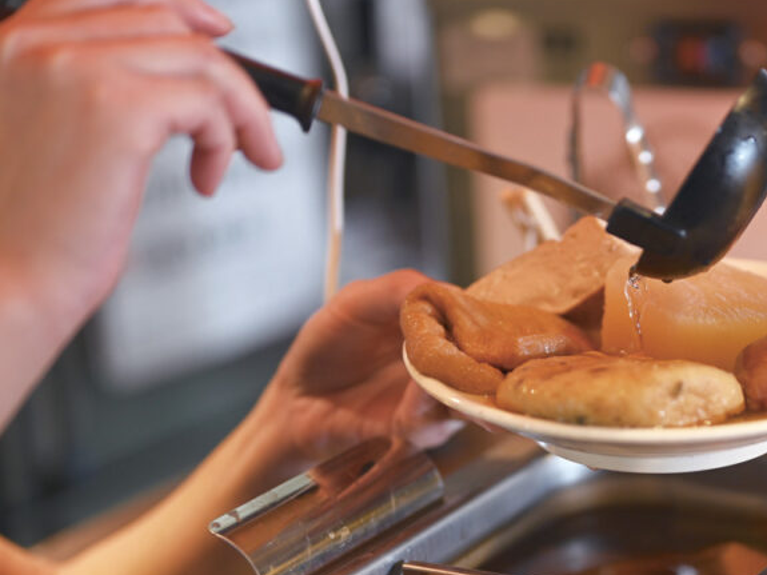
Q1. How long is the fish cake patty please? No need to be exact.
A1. Roughly 9 cm.

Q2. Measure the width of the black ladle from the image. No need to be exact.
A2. Something like 8 cm.

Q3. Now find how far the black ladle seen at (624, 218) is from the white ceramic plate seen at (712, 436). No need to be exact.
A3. ~9 cm

